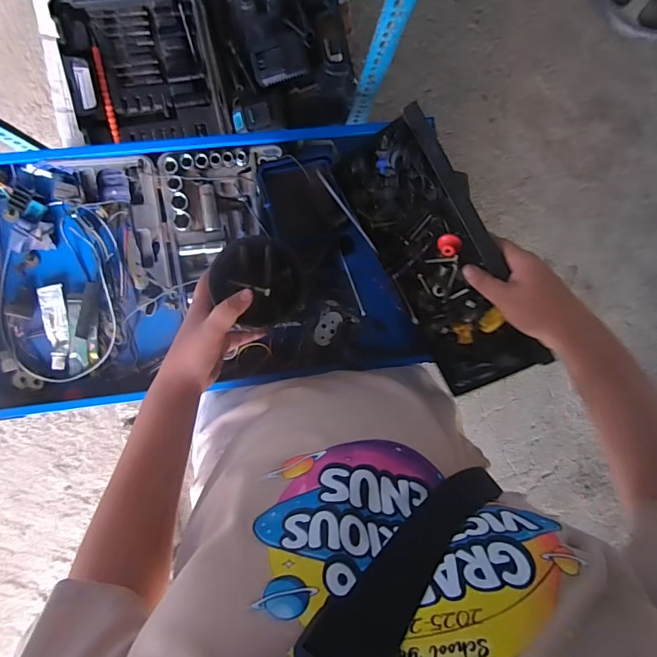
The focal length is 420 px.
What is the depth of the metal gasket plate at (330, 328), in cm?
63.0
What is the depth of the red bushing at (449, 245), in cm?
47.4
